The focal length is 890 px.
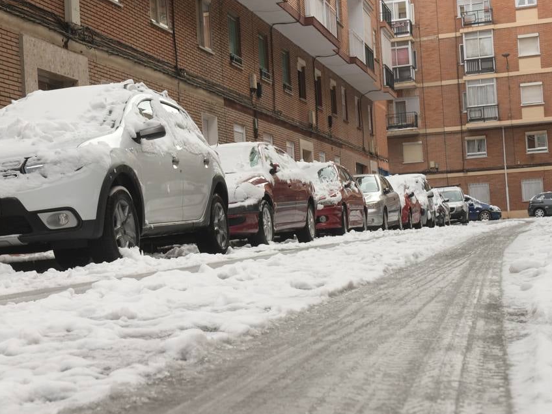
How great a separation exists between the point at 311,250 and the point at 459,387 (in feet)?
22.1

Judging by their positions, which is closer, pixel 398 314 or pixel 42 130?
pixel 398 314

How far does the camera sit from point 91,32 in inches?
597

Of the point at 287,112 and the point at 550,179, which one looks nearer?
the point at 287,112

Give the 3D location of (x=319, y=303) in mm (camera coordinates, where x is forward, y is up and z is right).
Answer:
(4658, -505, 228)

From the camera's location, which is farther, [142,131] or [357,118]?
[357,118]

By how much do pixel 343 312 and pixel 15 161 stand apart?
13.1 ft

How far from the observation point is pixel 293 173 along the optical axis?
14713mm

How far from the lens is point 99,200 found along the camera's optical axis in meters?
7.40

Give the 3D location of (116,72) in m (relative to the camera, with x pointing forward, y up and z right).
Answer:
(16.25, 2.49, -2.94)

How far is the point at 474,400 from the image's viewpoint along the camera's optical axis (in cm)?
238

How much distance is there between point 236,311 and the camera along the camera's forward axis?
4247mm

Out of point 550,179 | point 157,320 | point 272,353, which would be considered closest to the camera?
point 272,353

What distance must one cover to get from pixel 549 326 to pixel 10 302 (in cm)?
291

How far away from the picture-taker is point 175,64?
1911 cm

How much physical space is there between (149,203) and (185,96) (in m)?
11.4

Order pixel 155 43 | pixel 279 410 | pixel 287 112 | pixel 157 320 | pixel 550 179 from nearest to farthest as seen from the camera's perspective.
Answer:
pixel 279 410 → pixel 157 320 → pixel 155 43 → pixel 287 112 → pixel 550 179

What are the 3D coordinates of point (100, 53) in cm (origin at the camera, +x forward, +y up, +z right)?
(1559, 272, -311)

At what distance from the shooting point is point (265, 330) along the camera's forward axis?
148 inches

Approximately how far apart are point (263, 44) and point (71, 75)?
1245cm

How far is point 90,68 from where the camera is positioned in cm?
1522

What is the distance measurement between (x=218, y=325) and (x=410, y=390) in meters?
1.41

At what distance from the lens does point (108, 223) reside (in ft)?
24.9
